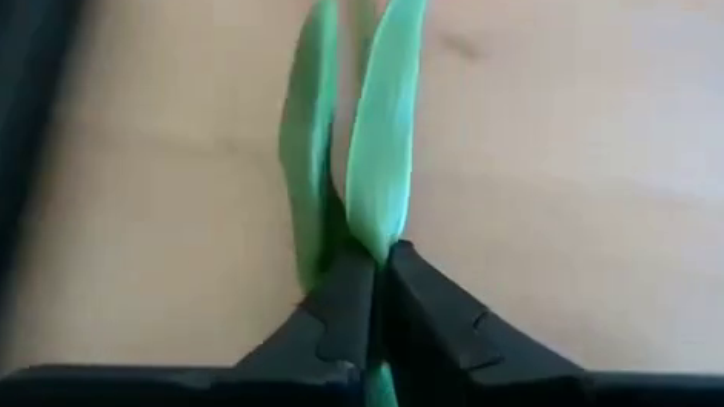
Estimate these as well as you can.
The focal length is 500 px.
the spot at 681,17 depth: 136 millimetres
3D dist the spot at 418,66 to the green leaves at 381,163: 36 millimetres
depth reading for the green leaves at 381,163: 109 millimetres
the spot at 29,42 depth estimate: 121 millimetres
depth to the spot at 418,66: 130 millimetres
